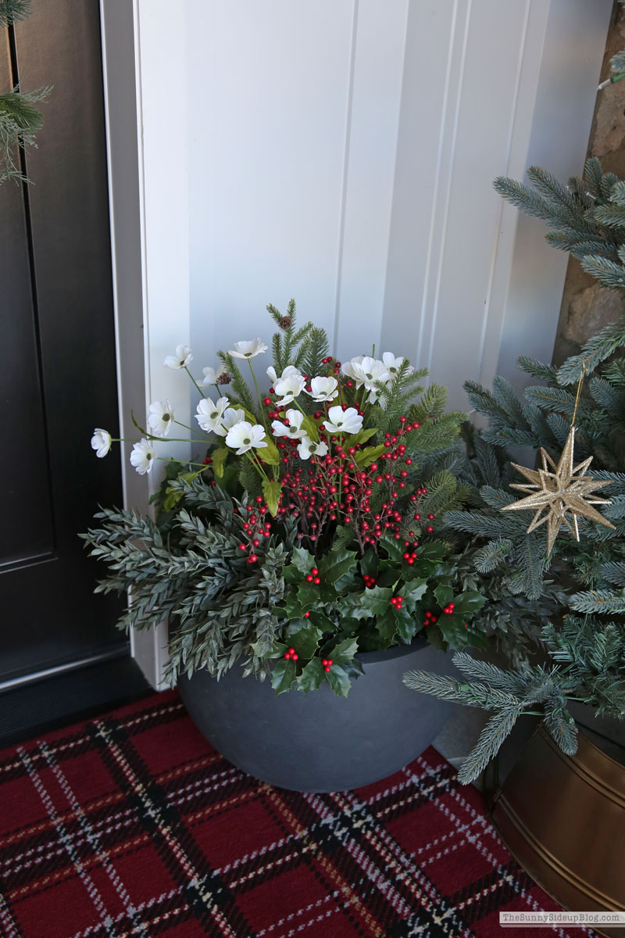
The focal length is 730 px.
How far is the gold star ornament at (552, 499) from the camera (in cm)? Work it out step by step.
Edges: (563, 449), (613, 527)
Actual size ≈ 13.8 cm
Apparent size = √((613 - 563)² + (527 - 449)²) = 93 px
Distance = focal length · actual size / apparent size = 730 · 13.8 / 93 = 108.3 cm
